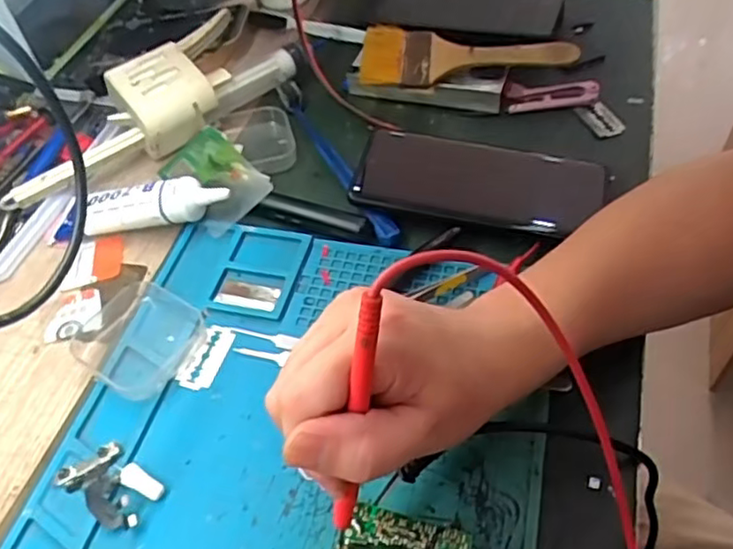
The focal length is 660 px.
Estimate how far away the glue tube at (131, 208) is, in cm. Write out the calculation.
Edge pixels: (63, 216), (229, 194)
Physical size parallel to the image plane ≈ 11.4 cm
Size in the image = √((229 - 63)² + (216 - 194)²) = 167 px
Depth = focal length · physical size / size in the image = 660 · 11.4 / 167 = 45.1 cm
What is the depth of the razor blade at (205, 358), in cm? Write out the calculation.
Edge pixels: (222, 327), (188, 389)
Physical size parallel to the image plane ≈ 4.1 cm
Size in the image = √((222 - 188)² + (389 - 327)²) = 71 px
Depth = focal length · physical size / size in the image = 660 · 4.1 / 71 = 38.1 cm
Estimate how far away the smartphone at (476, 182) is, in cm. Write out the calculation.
Edge pixels: (359, 165), (603, 204)
Physical size parallel to the image plane ≈ 16.6 cm
Size in the image = √((603 - 359)² + (204 - 165)²) = 247 px
Depth = focal length · physical size / size in the image = 660 · 16.6 / 247 = 44.4 cm
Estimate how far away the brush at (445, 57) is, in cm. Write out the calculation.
Edge pixels: (362, 49), (577, 61)
Physical size parallel to the image plane ≈ 16.8 cm
Size in the image = √((577 - 362)² + (61 - 49)²) = 215 px
Depth = focal length · physical size / size in the image = 660 · 16.8 / 215 = 51.6 cm
